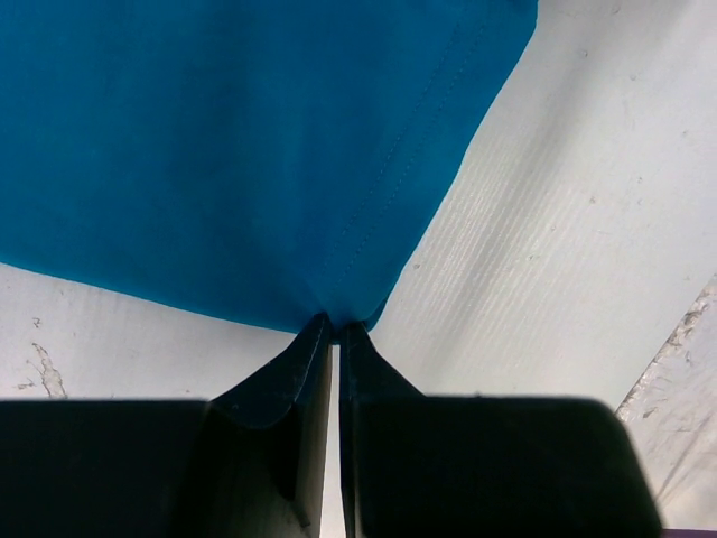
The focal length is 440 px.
The estimated distance from the surface at 522,326 to the surface at 608,44 is 12.0 centimetres.
Comparing the surface at 152,186 with the surface at 608,44, the nearer to the camera is the surface at 152,186.
In this image, the surface at 677,93 is behind the surface at 75,24 by roughly 6.2 centimetres.
From the surface at 75,24 to the surface at 487,374 it is 20.5 centimetres.
